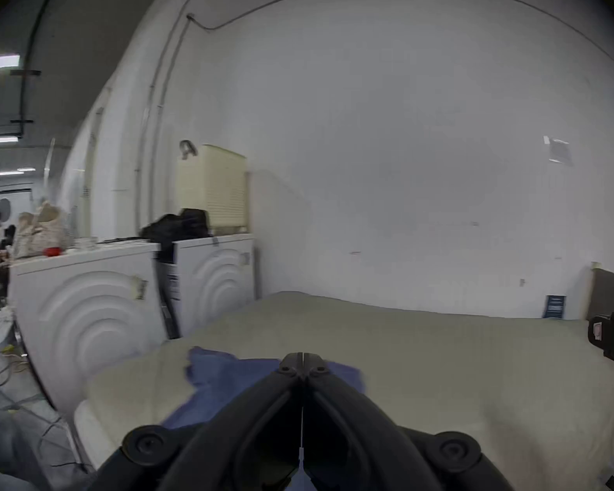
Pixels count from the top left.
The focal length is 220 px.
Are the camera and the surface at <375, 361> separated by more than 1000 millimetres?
no
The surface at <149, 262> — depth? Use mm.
695 millimetres
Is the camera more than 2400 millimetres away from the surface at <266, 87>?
no
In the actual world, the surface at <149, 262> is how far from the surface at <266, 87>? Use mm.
1378 millimetres
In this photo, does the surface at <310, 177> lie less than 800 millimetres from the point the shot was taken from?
no
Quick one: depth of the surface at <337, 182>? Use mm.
1196 millimetres
